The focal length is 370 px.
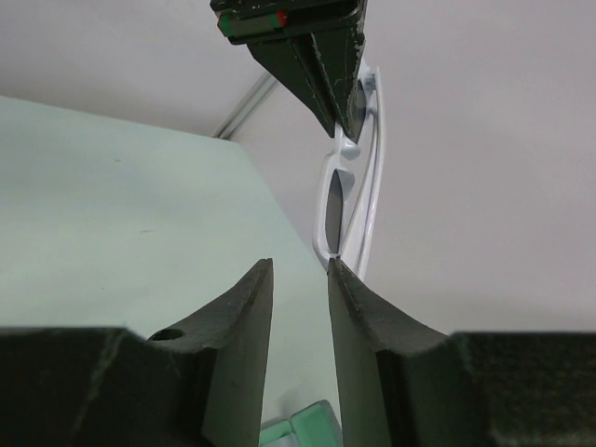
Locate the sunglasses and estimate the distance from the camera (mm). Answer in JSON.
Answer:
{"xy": [328, 209], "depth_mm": 180}

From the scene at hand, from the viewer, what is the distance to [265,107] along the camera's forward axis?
2.908 ft

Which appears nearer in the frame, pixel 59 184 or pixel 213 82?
pixel 59 184

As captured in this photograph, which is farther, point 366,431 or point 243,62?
point 243,62

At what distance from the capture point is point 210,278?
0.563 metres

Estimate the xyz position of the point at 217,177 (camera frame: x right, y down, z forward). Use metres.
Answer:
(-0.176, -0.101, 0.758)

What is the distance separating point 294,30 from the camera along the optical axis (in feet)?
0.518

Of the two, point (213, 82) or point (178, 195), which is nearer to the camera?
point (178, 195)

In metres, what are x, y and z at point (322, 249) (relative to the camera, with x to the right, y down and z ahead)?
(0.010, 0.011, 0.174)

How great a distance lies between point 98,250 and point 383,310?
457 millimetres

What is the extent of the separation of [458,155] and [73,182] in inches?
24.98

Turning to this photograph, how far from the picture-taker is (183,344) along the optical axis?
67 millimetres

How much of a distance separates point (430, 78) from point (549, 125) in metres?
0.222

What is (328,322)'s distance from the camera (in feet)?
2.325

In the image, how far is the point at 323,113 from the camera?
0.202 meters

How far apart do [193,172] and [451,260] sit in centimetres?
52.3

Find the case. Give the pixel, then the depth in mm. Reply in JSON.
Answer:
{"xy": [303, 430], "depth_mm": 463}

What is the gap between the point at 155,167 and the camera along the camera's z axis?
2.086ft

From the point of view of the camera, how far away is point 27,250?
15.59 inches
